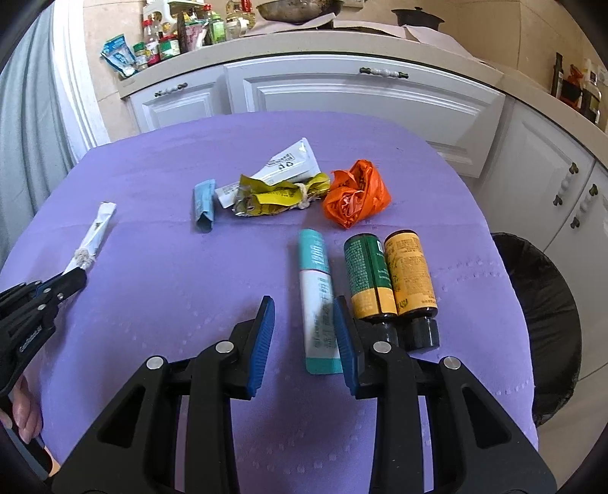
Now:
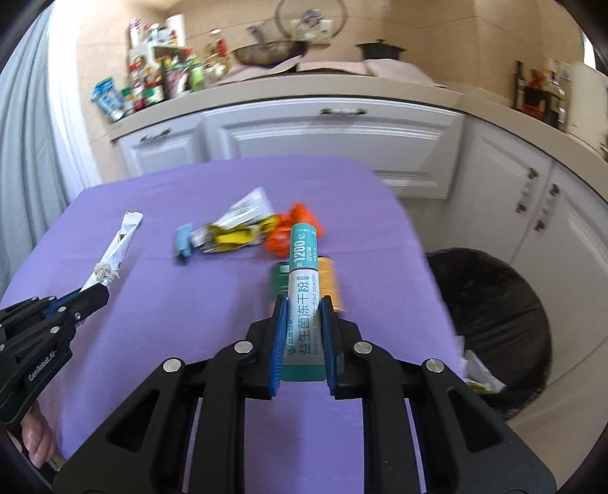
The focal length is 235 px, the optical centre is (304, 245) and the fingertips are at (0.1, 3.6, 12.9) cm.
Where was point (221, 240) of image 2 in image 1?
[258, 200]
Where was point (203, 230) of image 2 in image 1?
[232, 186]
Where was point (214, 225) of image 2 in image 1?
[251, 180]
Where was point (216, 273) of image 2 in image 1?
[251, 242]
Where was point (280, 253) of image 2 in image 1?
[339, 220]
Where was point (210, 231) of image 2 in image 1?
[243, 188]
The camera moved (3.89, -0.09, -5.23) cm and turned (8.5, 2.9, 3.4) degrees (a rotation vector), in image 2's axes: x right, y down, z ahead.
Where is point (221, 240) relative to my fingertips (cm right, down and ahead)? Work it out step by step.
In image 1: (258, 200)
Lens distortion: too large to triangulate
Depth ≈ 21.3 cm
Right of the camera ≈ -7.9 cm
Down from the camera ≈ -0.4 cm
Offset = (right, down, depth) − fingertips = (-7.9, -0.4, 21.3) − (0.1, 3.6, 12.9) = (-8.0, -4.0, 8.4) cm
Is that point where the fingertips would close? no
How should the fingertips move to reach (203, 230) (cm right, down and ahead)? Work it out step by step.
In image 1: (232, 186)
Lens distortion: too large to triangulate
Depth ≈ 23.0 cm
Right of the camera ≈ -10.7 cm
Down from the camera ≈ -1.6 cm
Offset = (right, down, depth) − fingertips = (-10.7, -1.6, 23.0) − (0.1, 3.6, 12.9) = (-10.8, -5.2, 10.1) cm
Is that point where the fingertips would close? no
